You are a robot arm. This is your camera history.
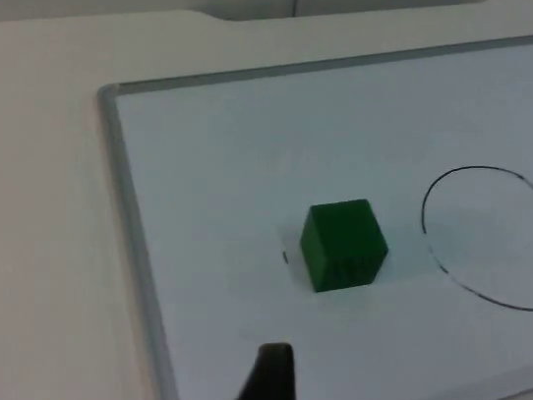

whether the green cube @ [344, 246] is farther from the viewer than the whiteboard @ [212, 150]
no

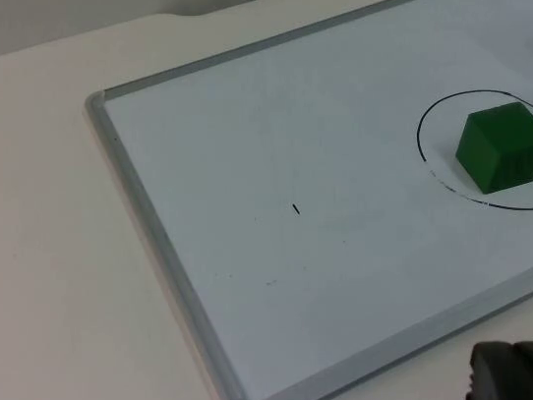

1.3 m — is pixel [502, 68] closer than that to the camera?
yes

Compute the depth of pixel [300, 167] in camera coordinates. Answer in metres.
0.542

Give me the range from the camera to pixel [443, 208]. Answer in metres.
0.501

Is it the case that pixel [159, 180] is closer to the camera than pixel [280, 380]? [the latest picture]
no

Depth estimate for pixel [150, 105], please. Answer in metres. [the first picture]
0.587

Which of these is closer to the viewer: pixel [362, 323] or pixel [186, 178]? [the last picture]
pixel [362, 323]

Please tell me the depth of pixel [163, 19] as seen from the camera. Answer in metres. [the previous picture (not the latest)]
0.685

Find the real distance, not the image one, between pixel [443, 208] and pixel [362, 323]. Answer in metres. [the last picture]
0.133

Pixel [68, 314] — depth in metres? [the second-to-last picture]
0.437

